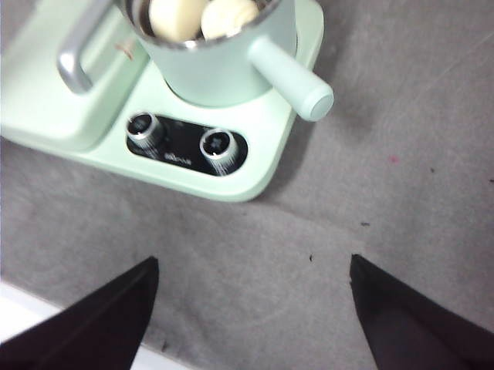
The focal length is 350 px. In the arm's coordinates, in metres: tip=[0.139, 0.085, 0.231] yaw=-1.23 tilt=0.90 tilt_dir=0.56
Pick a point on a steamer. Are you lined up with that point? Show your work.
Steamer: at (225, 65)
Spot straight below the gripper: (315, 332)
Gap right in the image ≈ -0.051 m
Gap up in the image ≈ 0.205 m
Image right, in the arm's axes = (cos(yaw), sin(yaw)) = (cos(-1.23), sin(-1.23)) = (0.334, -0.942)
Image up, in the arm's axes = (-sin(yaw), cos(yaw)) = (0.942, 0.334)
Move = gap right × image right + gap up × image up = -0.051 × (0.334, -0.942) + 0.205 × (0.942, 0.334) = (0.176, 0.117) m
Target = tip + move = (0.139, 0.085) + (0.176, 0.117) = (0.315, 0.202) m
Distance to move = √(0.176² + 0.117²) = 0.211 m
Lined up (within 0.02 m)? 0.211 ≥ 0.02, so no
